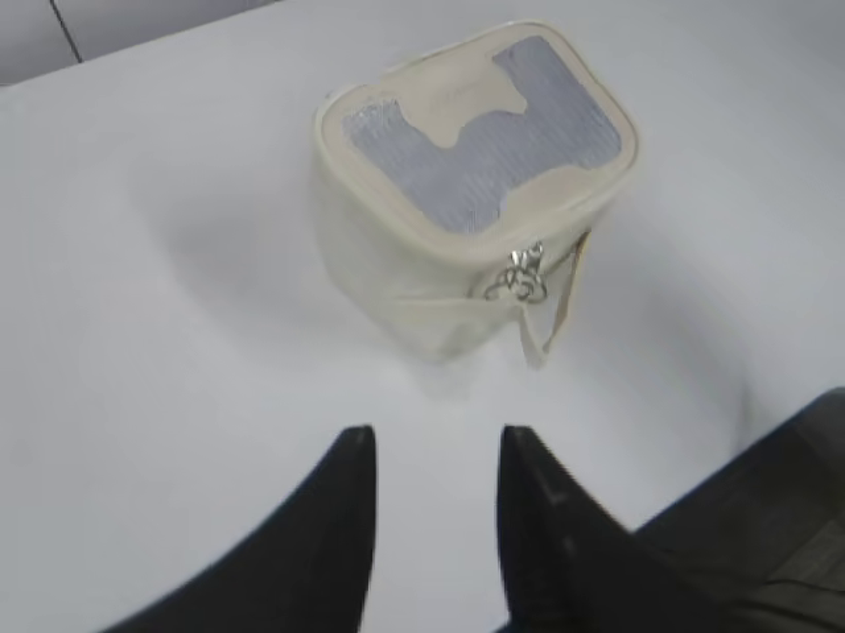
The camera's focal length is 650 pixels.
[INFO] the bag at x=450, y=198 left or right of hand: right
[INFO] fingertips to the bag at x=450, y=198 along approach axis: 24.6cm
